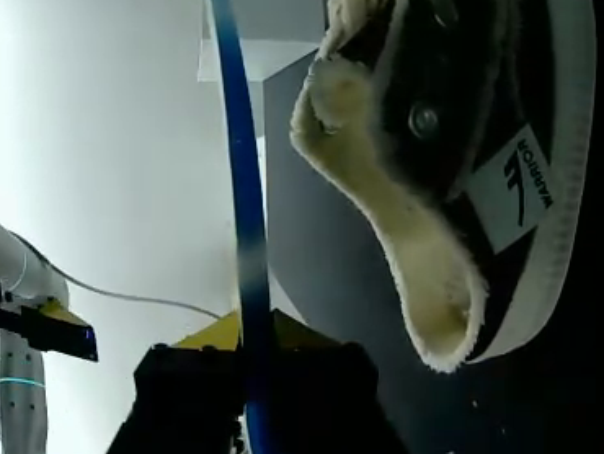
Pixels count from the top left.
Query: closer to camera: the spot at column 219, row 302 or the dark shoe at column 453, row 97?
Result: the dark shoe at column 453, row 97
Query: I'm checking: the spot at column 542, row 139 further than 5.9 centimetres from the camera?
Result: yep
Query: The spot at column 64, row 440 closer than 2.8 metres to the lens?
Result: yep
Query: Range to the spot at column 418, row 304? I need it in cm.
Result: about 16.8 centimetres
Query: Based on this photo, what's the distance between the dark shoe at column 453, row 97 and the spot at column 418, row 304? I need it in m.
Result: about 0.111 metres
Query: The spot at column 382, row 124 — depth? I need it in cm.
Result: about 8.8 centimetres
